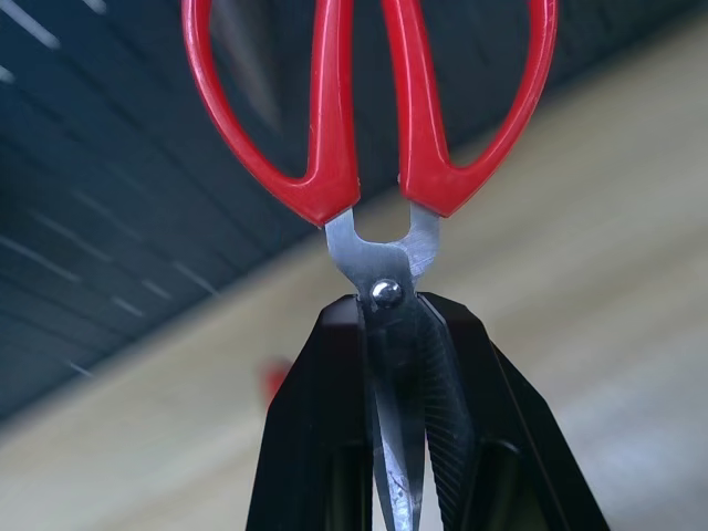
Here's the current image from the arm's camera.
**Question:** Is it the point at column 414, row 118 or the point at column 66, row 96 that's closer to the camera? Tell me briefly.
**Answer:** The point at column 414, row 118.

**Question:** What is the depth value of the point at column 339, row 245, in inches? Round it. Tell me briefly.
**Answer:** Depth: 4 in.

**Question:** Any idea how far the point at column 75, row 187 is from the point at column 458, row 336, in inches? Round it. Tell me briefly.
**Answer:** 9 in

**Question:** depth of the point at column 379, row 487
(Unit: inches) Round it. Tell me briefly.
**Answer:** Close to 4 in.

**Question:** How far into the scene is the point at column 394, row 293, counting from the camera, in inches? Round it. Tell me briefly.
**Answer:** Maybe 4 in.

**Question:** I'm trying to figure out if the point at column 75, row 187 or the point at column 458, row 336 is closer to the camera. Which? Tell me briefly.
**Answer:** the point at column 458, row 336

